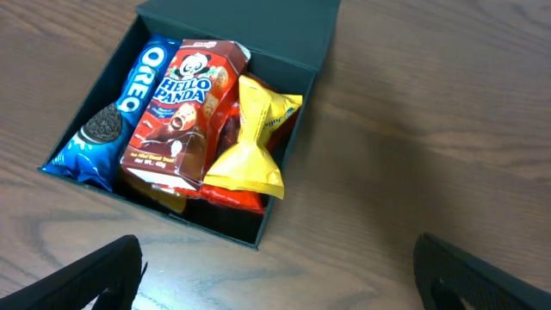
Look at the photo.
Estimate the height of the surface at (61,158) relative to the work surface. About 90 mm
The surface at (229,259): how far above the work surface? About 0 mm
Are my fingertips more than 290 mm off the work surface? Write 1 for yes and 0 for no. 0
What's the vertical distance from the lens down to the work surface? About 318 mm
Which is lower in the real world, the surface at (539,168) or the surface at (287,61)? The surface at (539,168)
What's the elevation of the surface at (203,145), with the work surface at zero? About 95 mm
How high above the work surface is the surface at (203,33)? About 82 mm
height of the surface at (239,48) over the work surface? About 88 mm
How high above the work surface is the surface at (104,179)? About 84 mm
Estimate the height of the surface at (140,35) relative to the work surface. About 65 mm
